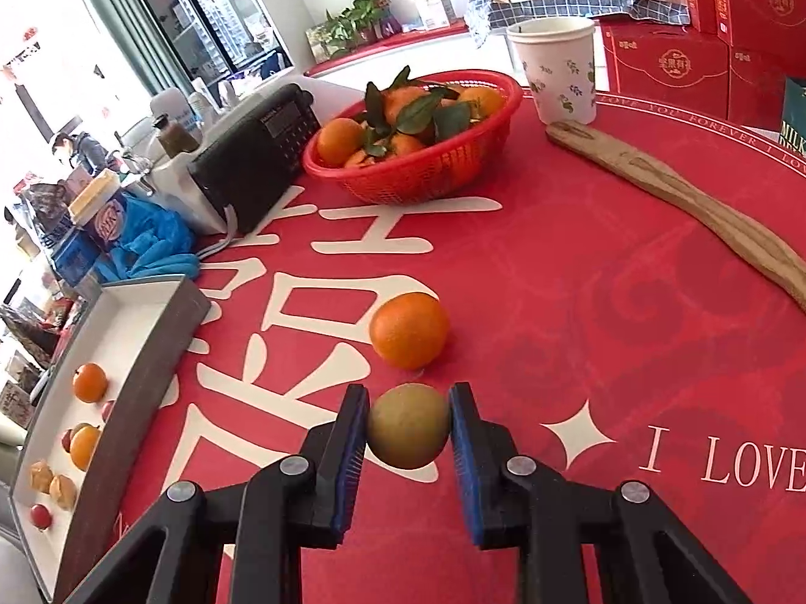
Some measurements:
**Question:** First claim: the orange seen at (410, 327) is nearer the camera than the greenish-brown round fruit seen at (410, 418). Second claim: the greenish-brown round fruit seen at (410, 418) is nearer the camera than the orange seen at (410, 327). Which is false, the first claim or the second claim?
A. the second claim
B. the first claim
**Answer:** B

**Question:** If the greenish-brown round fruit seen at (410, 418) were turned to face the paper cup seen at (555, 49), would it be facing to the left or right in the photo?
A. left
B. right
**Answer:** B

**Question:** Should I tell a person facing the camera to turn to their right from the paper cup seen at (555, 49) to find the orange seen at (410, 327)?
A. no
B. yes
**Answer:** B

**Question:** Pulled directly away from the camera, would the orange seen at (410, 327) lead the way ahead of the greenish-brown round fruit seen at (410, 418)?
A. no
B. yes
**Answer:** B

